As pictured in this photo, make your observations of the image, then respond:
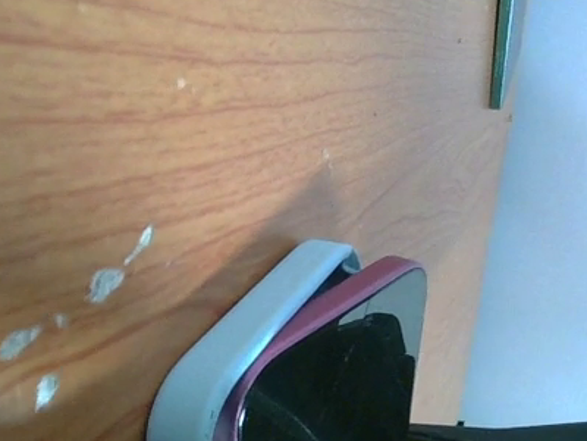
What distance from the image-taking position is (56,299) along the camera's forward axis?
0.068 m

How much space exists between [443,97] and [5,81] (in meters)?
0.241

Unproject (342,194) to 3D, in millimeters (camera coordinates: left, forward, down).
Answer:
(-13, 165, -7)

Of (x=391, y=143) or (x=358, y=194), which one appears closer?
(x=358, y=194)

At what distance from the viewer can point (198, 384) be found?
0.295 ft

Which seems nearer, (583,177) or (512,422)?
(583,177)

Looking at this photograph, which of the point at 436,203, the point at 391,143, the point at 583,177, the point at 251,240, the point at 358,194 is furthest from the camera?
the point at 583,177

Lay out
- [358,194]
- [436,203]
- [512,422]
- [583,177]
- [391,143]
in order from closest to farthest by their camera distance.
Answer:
[358,194] < [391,143] < [436,203] < [583,177] < [512,422]

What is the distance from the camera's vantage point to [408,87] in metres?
0.213

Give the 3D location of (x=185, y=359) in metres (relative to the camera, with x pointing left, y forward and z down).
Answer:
(0.018, 0.096, 0.024)

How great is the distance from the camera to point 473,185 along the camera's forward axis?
0.422m

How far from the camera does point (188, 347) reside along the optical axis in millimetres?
99

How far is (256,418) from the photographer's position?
9.4cm

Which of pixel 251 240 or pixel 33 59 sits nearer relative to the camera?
pixel 33 59

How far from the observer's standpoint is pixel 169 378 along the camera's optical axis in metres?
0.092

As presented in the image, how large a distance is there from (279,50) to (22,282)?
2.84 inches

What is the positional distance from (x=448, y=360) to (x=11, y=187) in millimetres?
452

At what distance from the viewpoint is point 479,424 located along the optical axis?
27.09 inches

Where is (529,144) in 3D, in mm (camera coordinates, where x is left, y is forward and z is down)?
(-234, 617, -74)

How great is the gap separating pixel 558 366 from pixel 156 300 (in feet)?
2.135

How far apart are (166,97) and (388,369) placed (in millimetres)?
84

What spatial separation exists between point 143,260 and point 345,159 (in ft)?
0.294

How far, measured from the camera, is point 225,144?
0.102 metres
